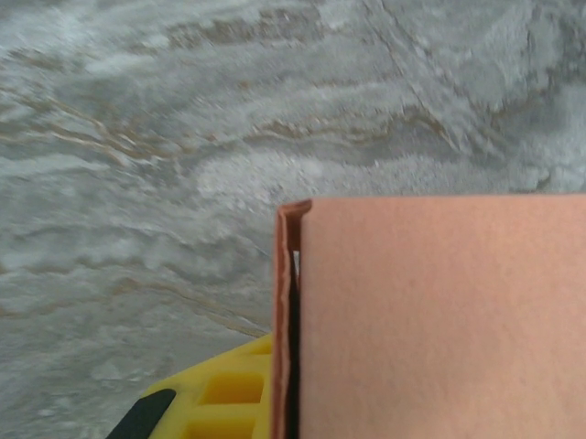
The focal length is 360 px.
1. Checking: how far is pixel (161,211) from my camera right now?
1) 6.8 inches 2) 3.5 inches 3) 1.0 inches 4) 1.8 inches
1
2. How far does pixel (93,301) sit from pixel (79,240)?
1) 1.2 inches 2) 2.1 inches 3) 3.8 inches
1
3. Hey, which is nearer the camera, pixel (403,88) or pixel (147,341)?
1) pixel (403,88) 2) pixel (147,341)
2
